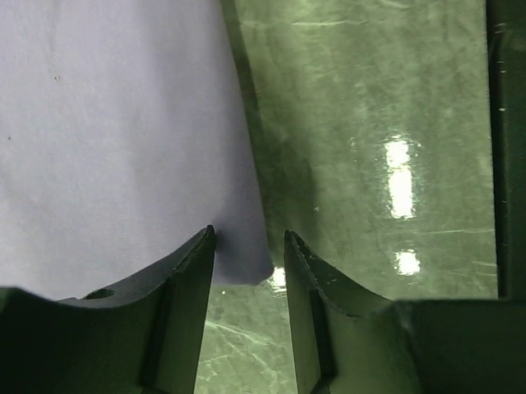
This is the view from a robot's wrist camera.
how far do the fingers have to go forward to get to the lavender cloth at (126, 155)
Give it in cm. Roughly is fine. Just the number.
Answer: 4
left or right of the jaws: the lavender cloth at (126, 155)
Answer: left
